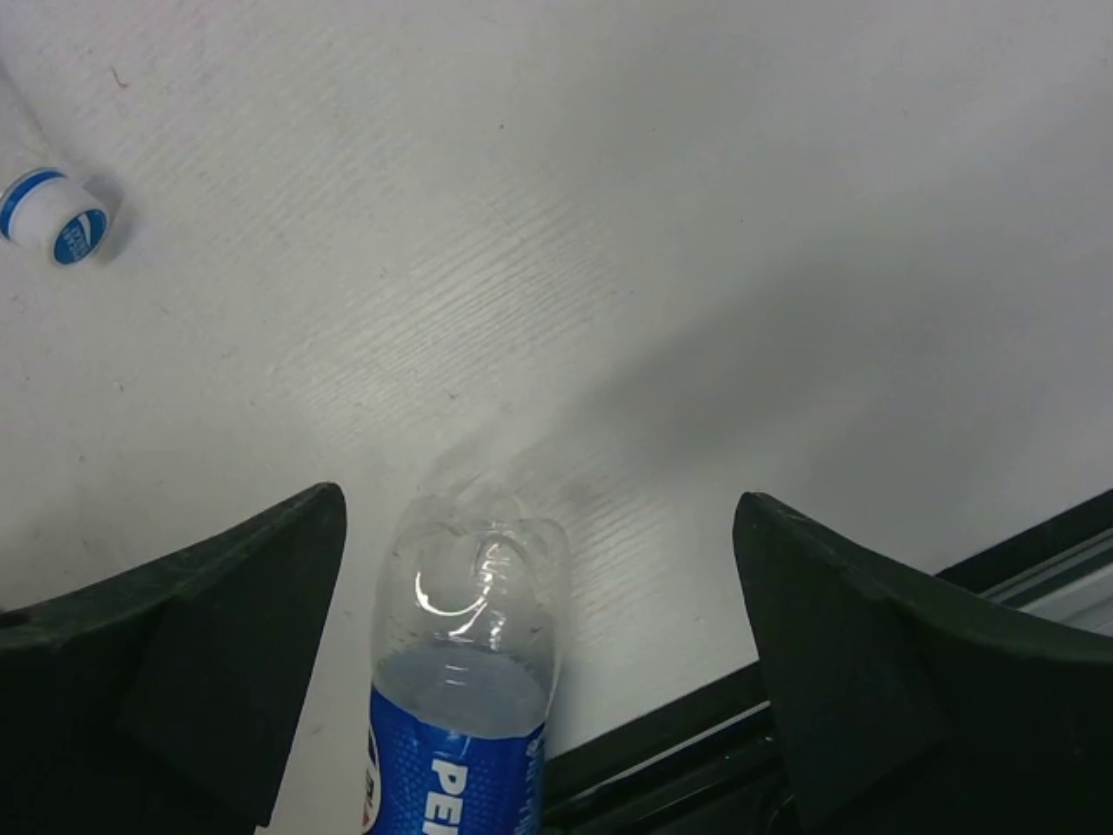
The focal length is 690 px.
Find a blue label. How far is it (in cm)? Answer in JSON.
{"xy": [439, 781], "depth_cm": 22.0}
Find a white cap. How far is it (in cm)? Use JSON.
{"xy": [47, 216], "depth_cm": 23.8}
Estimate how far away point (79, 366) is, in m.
0.273
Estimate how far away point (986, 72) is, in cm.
21.0
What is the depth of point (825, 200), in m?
0.223
